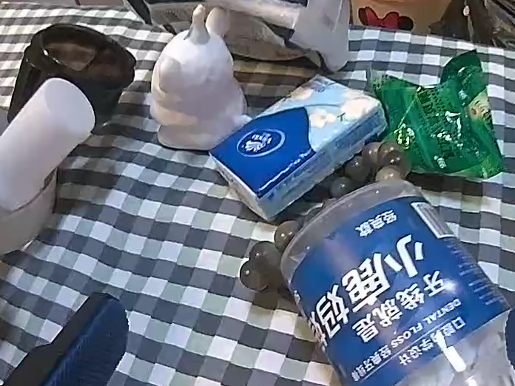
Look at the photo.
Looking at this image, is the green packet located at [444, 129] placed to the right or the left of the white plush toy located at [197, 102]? right
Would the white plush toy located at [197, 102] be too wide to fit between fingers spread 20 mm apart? yes
